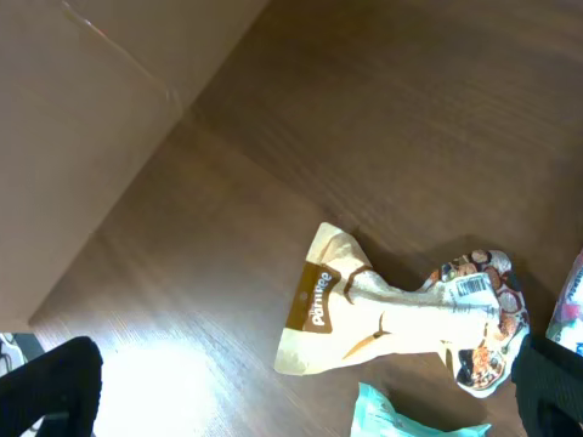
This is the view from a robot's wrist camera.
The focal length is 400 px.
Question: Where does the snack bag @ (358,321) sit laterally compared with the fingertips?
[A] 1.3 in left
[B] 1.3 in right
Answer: [B] 1.3 in right

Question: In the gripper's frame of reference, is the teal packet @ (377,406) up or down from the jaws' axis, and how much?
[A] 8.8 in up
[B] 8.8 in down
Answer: [B] 8.8 in down

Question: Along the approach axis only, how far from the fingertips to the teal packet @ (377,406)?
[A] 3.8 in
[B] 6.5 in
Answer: [B] 6.5 in

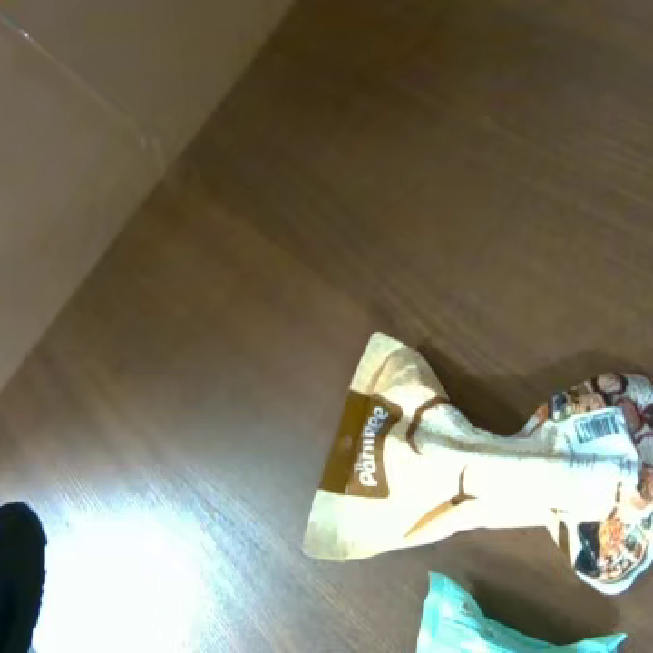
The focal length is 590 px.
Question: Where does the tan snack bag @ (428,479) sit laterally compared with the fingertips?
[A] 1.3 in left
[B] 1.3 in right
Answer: [B] 1.3 in right

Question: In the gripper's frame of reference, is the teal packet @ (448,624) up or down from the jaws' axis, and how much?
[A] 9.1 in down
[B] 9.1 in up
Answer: [A] 9.1 in down

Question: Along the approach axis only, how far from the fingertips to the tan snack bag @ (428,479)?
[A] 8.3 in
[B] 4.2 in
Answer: [A] 8.3 in

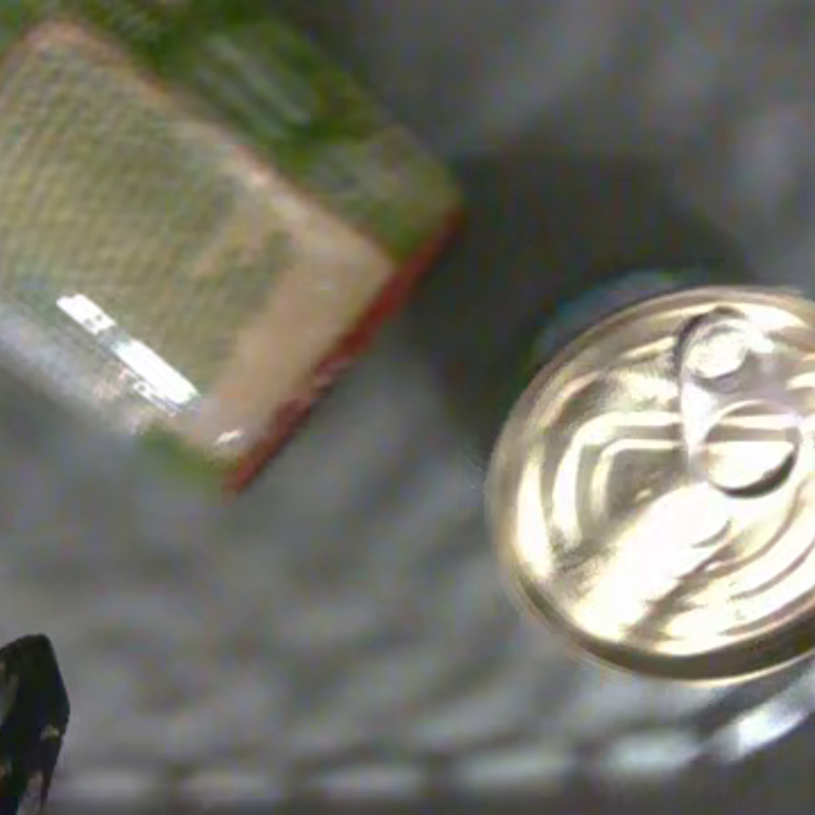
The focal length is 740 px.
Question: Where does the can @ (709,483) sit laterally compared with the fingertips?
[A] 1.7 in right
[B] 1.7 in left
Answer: [A] 1.7 in right

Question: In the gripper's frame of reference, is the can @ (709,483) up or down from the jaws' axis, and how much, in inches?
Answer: 0.3 in up

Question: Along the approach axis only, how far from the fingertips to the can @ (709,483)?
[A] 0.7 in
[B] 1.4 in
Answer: [B] 1.4 in

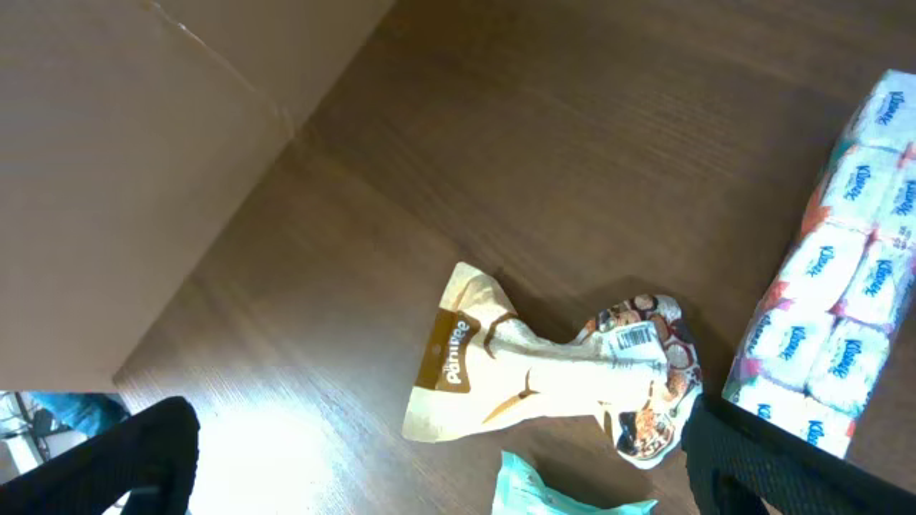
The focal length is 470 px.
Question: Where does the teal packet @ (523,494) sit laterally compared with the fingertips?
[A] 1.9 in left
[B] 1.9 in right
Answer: [B] 1.9 in right

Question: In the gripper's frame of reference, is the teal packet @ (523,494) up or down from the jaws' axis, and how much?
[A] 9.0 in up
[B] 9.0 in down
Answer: [B] 9.0 in down

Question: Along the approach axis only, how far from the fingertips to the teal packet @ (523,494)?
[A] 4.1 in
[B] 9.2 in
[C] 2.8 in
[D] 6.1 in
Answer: [D] 6.1 in

